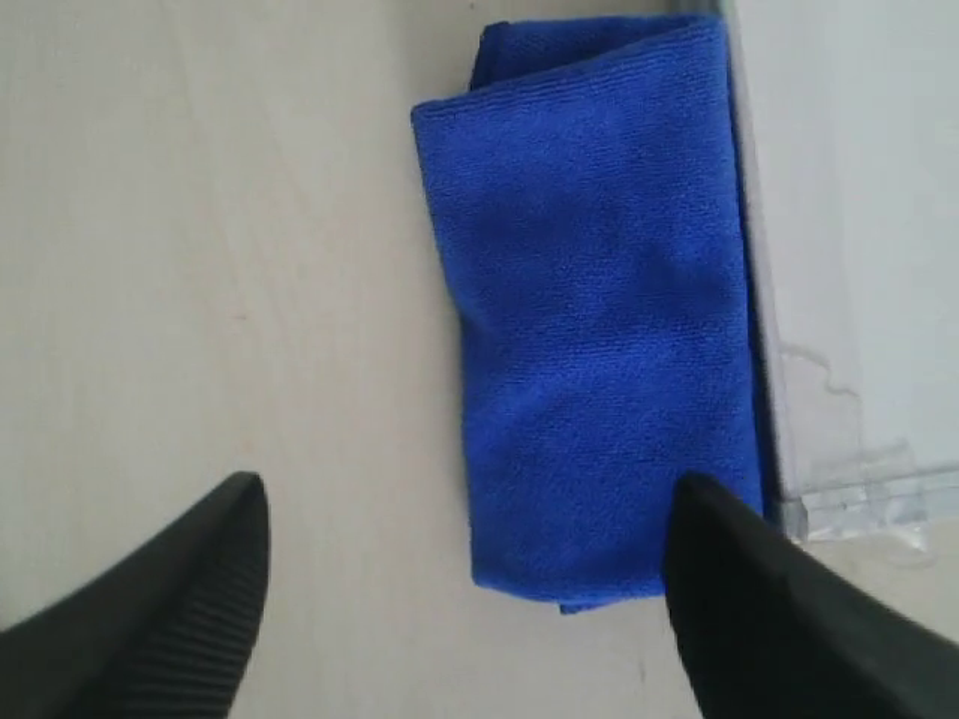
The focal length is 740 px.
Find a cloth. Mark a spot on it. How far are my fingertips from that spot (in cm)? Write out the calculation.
Where the fingertips would meet: pixel (474, 524), depth ≈ 12.0 cm
Cloth: pixel (601, 300), depth ≈ 19.9 cm
Forward = object depth - fingertip depth = 19.9 - 12.0 = 7.9 cm
Right of the fingertips ≈ 3.4 cm
Down from the fingertips ≈ -3.9 cm
Distance = sqrt(forward^2 + right^2 + down^2) = sqrt(7.9^2 + 3.4^2 + (-3.9)^2) = 9.4 cm
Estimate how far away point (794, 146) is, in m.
0.231
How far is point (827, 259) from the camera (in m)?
0.233
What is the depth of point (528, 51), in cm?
20.2
